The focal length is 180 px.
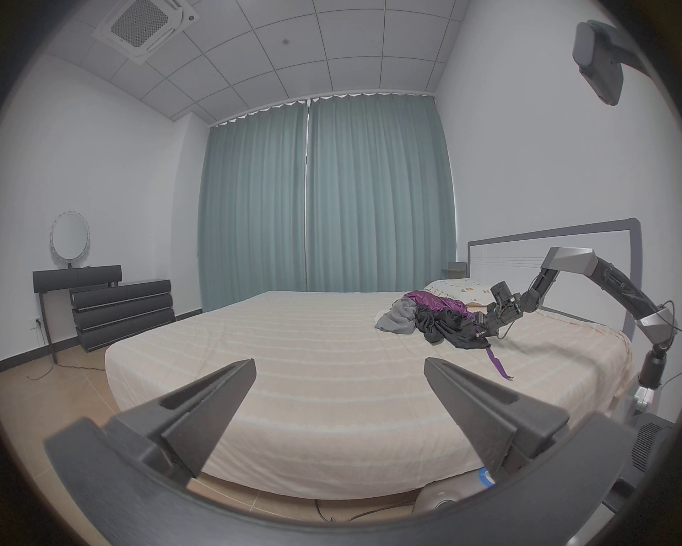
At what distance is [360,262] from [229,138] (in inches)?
101.25

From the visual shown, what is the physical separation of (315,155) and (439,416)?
2.390 metres

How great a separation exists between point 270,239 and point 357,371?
1.935 m

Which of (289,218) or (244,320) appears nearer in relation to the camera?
(244,320)

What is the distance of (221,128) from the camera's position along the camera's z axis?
80.38 inches

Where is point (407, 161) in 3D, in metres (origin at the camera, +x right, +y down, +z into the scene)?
(0.758, -1.260, 1.825)

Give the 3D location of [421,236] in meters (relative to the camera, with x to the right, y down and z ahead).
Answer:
(0.880, -0.397, 1.882)

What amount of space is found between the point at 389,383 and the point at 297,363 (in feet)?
0.858

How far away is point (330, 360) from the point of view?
512mm

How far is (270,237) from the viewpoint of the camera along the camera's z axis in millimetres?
2061

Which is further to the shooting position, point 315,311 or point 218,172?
point 218,172

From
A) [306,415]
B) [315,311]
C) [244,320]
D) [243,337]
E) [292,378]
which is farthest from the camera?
[315,311]

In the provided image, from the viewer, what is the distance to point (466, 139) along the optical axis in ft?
4.312

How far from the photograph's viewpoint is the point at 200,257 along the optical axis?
219.3cm

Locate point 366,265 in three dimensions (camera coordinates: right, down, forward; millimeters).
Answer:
(275, -80, 1961)

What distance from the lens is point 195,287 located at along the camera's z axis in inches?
85.35

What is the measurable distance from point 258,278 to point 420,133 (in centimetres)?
263.2

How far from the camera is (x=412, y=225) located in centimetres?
188.0

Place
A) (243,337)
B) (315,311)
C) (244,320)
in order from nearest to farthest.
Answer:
1. (243,337)
2. (244,320)
3. (315,311)

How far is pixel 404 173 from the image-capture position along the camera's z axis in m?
1.840

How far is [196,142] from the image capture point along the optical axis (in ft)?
6.132

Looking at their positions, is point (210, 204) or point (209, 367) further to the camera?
point (210, 204)

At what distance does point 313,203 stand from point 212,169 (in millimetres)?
1672
